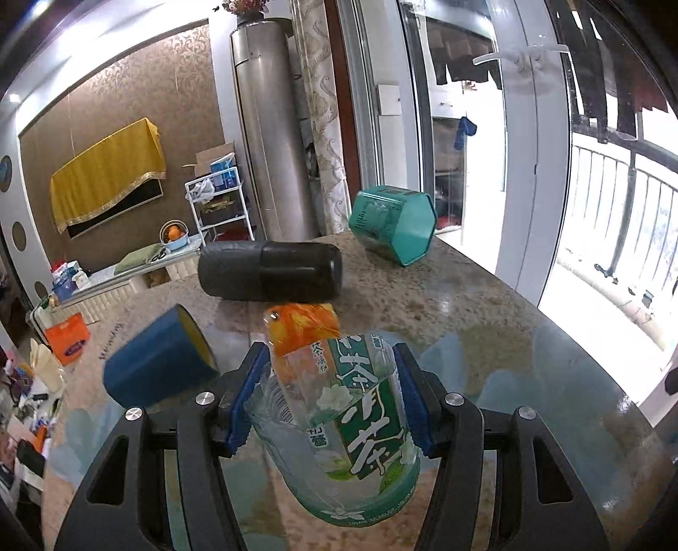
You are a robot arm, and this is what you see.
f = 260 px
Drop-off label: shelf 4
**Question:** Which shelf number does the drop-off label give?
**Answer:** The label gives shelf 4.

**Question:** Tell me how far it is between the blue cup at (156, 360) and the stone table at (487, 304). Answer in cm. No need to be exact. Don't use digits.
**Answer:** thirty-five centimetres

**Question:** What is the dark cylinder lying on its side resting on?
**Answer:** It is resting on the speckled stone-look table.

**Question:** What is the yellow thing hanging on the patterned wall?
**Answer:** It is a yellow cloth with a trimmed edge, draped over a dark flat panel that looks like a television.

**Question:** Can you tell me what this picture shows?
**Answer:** A robot gripper holds a crumpled clear and green plastic bottle over a speckled stone-look table with several containers on it, in a room beside a bright balcony.

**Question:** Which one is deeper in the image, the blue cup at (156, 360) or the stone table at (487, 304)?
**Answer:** the stone table

